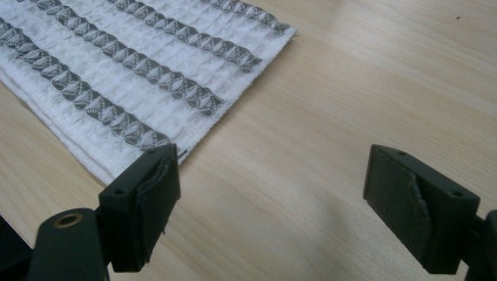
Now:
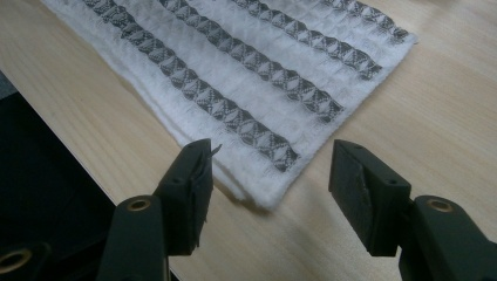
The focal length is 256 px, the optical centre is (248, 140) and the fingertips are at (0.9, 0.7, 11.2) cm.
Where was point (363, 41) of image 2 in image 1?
[246, 38]
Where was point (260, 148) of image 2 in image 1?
[142, 147]
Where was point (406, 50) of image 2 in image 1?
[284, 42]
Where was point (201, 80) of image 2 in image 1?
[93, 90]
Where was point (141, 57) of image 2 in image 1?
[34, 75]
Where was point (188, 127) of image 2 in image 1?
[77, 135]
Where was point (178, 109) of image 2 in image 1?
[68, 120]
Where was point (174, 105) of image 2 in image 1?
[64, 117]
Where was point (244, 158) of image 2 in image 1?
[124, 157]
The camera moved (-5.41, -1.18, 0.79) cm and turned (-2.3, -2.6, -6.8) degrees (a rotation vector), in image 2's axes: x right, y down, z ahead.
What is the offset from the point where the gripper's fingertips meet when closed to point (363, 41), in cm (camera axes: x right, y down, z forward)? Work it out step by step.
Same point in image 1: (246, 38)
Lens distortion: small
Without the rotation = (246, 38) rotated by (2.3, 2.6, 6.8) degrees = (271, 27)
Shift in x = 271 - 363 = -92 px
Pixels from centre = 271 - 248 = 23 px
Depth = (focal length · move right - pixels from centre · move ahead) / shift = (256 · (-5.41) - 23 · 0.79) / (-92) = (-1384.96 - 18.17) / (-92) = -1403.13 / (-92) = 15.3 cm
Right of the camera = (x - centre x) · depth / focal length = (363 - 248) · 15.3 / 256 = 6.9 cm
Down from the camera = (y - centre y) · depth / focal length = (41 - 140) · 15.3 / 256 = -5.9 cm
From the fingertips = (right, down, depth) - fingertips = (6.9, -5.9, 15.3) - (0.9, 0.7, 11.2) = (6.0, -6.6, 4.1) cm
Is that point where the fingertips would close? no
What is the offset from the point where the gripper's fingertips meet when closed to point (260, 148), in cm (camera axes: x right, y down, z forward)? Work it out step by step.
Same point in image 1: (142, 147)
Lens distortion: small
Without the rotation = (142, 147) rotated by (2.3, 2.6, 6.8) degrees = (156, 125)
Shift in x = 156 - 260 = -104 px
Pixels from centre = 156 - 248 = -92 px
Depth = (focal length · move right - pixels from centre · move ahead) / shift = (256 · (-5.41) - (-92) · 0.79) / (-104) = (-1384.96 - (-72.68)) / (-104) = -1312.28 / (-104) = 12.6 cm
Right of the camera = (x - centre x) · depth / focal length = (260 - 248) · 12.6 / 256 = 0.6 cm
Down from the camera = (y - centre y) · depth / focal length = (148 - 140) · 12.6 / 256 = 0.4 cm
From the fingertips = (right, down, depth) - fingertips = (0.6, 0.4, 12.6) - (0.9, 0.7, 11.2) = (-0.3, -0.3, 1.4) cm
Is that point where the fingertips would close? maybe
